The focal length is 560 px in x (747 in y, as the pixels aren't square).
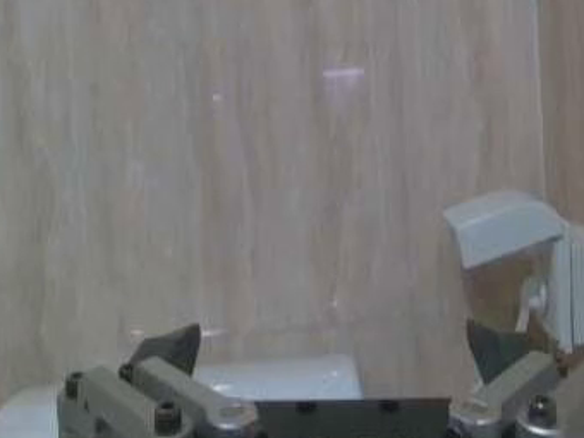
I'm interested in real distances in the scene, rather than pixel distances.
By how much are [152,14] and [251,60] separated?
13.7 centimetres

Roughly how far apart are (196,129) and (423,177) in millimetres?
300

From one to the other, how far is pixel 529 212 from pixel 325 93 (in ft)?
0.900

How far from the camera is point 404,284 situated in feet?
2.423

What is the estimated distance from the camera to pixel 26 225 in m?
0.757

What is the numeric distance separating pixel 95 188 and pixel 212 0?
0.790 feet

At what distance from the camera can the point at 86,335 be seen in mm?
766

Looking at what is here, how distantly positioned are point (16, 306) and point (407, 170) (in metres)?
0.539

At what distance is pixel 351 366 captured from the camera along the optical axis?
61.0 cm

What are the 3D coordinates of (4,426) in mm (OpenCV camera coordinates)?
(-288, 155, 579)

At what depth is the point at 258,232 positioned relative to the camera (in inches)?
29.26

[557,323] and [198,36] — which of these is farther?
[198,36]

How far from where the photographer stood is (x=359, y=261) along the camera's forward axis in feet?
2.427

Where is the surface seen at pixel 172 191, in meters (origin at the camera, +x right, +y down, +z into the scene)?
(-0.158, -0.028, 0.744)

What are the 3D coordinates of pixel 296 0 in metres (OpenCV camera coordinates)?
(0.004, -0.212, 0.713)

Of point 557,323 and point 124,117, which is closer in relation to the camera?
point 557,323

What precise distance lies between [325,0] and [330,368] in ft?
1.135

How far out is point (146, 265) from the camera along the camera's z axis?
29.70 inches

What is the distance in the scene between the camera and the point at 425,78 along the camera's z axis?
0.715 metres

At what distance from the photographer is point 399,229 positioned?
0.733 m
